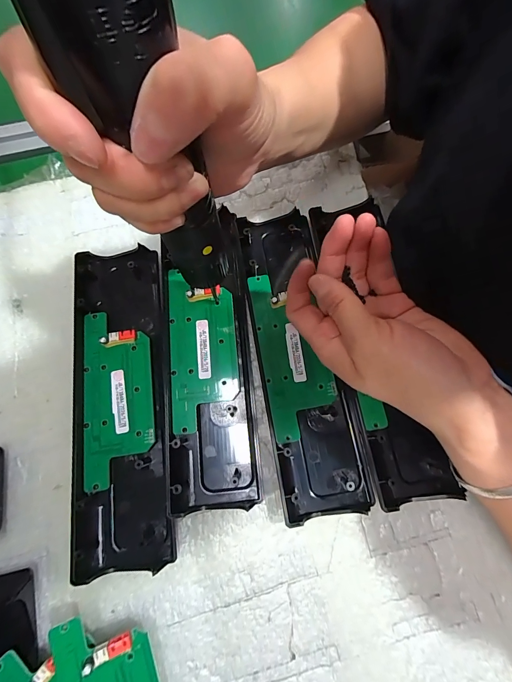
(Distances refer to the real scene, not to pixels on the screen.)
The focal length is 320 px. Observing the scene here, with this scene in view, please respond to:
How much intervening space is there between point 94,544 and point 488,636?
0.281m

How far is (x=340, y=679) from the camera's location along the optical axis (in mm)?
230

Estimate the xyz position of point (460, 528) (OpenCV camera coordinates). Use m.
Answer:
(0.150, 0.136, 0.244)

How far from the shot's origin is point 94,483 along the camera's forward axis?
0.251m

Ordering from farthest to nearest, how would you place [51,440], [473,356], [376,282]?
[51,440] > [376,282] > [473,356]

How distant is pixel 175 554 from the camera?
24.5 centimetres

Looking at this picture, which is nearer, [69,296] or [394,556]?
[394,556]

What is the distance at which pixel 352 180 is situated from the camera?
1.029 feet

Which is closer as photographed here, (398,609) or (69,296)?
(398,609)

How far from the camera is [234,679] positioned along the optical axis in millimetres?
232

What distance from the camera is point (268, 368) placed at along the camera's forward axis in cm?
26.3

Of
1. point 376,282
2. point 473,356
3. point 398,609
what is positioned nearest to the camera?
point 473,356

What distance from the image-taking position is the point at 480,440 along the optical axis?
0.547 feet

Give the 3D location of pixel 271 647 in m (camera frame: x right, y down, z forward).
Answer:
(0.011, 0.209, 0.235)

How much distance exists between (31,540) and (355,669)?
247 millimetres

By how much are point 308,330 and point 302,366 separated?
0.063 meters

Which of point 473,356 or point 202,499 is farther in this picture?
point 202,499

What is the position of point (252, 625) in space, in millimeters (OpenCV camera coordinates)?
(-2, 196, 236)

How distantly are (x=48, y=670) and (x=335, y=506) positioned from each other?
21.0 centimetres

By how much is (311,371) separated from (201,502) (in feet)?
0.424

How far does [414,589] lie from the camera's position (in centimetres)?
24.1

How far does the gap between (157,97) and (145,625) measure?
1.021 ft

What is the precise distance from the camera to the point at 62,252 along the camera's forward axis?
29.9cm
